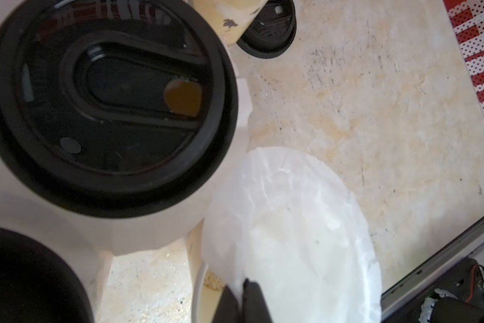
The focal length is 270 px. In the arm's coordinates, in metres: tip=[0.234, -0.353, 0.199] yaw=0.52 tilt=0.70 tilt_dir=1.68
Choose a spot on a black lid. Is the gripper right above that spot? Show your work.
Black lid: at (110, 97)
Going straight down, the gripper lands at: (180, 229)
Error right in the picture ~ -0.046 m
Error up in the picture ~ 0.064 m
Picture right, in the arm's axes = (cos(yaw), sin(yaw)) = (cos(0.52), sin(0.52)) = (0.868, 0.497)
Picture up, in the arm's axes = (-sin(yaw), cos(yaw)) = (-0.497, 0.868)
Move = error right * picture right + error up * picture up = -0.046 * (0.868, 0.497) + 0.064 * (-0.497, 0.868) = (-0.072, 0.033) m
Target = tip + move = (0.234, -0.353) + (-0.072, 0.033) = (0.162, -0.320) m
Length of the move = sqrt((-0.072)**2 + 0.033**2) = 0.079 m
Lined up (within 0.02 m)? 0.079 >= 0.02, so no
